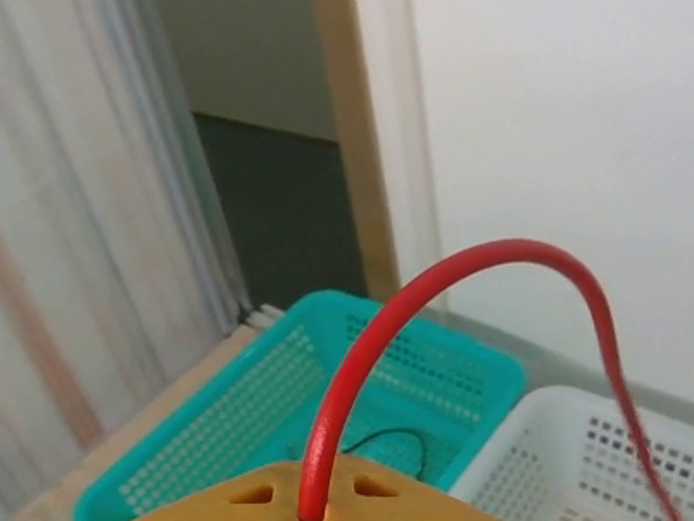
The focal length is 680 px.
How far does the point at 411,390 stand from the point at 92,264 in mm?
392

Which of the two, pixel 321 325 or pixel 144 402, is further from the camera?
pixel 144 402

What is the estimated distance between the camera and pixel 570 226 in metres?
0.610

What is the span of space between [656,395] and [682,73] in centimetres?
31.8

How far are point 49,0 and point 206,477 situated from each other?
0.499 m

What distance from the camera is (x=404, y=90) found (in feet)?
2.138

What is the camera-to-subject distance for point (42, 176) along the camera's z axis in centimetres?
70.2

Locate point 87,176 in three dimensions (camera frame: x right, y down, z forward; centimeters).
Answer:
(-28.9, -9.3, 74.0)

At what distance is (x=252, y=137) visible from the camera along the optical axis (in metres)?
3.403

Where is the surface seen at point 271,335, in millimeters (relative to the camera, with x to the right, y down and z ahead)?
(-79, 78, 710)

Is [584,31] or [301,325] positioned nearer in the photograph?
[584,31]

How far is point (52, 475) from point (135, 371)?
0.156 meters

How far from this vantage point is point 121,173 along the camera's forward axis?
0.773 metres

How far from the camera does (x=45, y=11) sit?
654 millimetres

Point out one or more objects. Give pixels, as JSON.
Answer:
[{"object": "red cable", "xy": [508, 247]}]

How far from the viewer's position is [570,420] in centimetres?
59.1

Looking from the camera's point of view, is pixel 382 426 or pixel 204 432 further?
pixel 382 426

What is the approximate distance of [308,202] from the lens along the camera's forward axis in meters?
2.754
